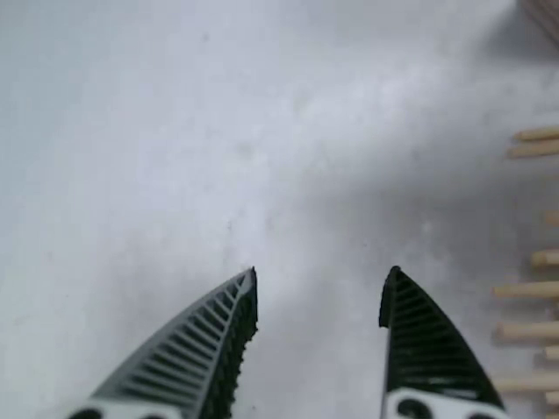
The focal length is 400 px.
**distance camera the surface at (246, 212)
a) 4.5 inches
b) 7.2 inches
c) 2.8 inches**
b) 7.2 inches

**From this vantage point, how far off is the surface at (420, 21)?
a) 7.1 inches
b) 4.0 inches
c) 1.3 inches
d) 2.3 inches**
a) 7.1 inches

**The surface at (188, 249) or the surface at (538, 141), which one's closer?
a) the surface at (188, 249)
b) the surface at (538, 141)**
b) the surface at (538, 141)

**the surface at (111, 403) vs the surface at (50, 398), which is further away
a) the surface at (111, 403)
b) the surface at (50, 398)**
b) the surface at (50, 398)

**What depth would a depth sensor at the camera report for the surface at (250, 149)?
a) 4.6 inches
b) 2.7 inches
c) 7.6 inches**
c) 7.6 inches

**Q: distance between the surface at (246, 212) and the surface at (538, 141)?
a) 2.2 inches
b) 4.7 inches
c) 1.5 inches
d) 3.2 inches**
b) 4.7 inches

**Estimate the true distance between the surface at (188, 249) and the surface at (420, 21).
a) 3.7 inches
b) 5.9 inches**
b) 5.9 inches

